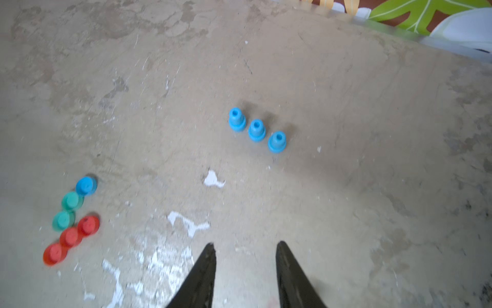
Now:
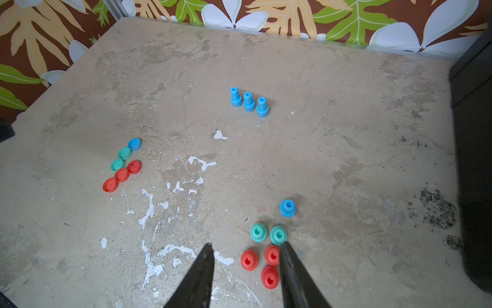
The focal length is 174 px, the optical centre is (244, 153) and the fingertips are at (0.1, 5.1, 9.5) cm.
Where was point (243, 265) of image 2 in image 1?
out of view
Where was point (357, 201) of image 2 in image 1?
[399, 296]
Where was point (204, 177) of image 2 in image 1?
[192, 247]
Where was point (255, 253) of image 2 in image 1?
out of view
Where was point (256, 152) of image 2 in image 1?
[265, 212]
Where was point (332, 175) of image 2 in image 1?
[370, 255]
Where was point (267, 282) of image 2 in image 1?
out of view
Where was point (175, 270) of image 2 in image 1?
out of view
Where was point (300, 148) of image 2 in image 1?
[328, 210]
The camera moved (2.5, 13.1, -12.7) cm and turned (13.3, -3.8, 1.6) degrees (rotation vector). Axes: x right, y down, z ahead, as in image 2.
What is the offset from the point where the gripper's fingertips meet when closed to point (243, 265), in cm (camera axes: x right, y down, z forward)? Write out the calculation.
In image 1: out of view, so can't triangulate
Depth ~ 23.8 cm
Right of the camera ~ -0.2 cm
Down from the camera ~ 14.4 cm
From the fingertips = (right, down, depth) - fingertips = (-0.2, 14.4, 23.8) - (0.1, 5.1, 9.5) = (-0.3, 9.3, 14.3) cm
Between the fingers? no
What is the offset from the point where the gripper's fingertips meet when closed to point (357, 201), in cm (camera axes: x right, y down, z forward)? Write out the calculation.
In image 1: (399, 296)
Lens distortion: small
Corrected for the turn = (399, 296) rotated by (-13.3, 3.8, -1.6) degrees = (477, 392)
Shift in y = 392 - 201 = 191 px
Pixels from centre = 392 - 153 = 239 px
Depth = (focal length * move down - pixels from centre * move ahead) / shift = (174 * 13.1 - 239 * (-12.7)) / 191 = (2279.4 - (-3035.3)) / 191 = 5314.7 / 191 = 27.8 cm
Right of the camera ~ 18.0 cm
Down from the camera ~ 7.2 cm
From the fingertips = (right, down, depth) - fingertips = (18.0, 7.2, 27.8) - (0.1, 5.1, 9.5) = (17.9, 2.1, 18.3) cm
Between the fingers? no
